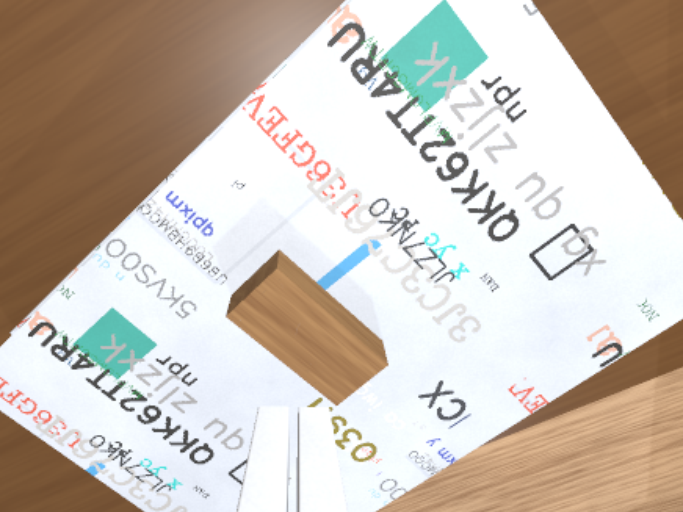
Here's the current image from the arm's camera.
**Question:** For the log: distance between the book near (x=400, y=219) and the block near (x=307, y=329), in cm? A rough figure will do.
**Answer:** approx. 4 cm

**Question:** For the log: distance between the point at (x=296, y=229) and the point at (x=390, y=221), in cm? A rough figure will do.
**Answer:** approx. 3 cm

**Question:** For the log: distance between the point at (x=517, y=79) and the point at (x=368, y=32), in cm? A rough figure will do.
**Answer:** approx. 4 cm

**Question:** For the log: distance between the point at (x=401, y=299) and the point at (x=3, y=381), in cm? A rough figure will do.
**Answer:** approx. 14 cm

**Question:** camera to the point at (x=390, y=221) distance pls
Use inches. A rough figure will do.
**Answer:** approx. 7 in

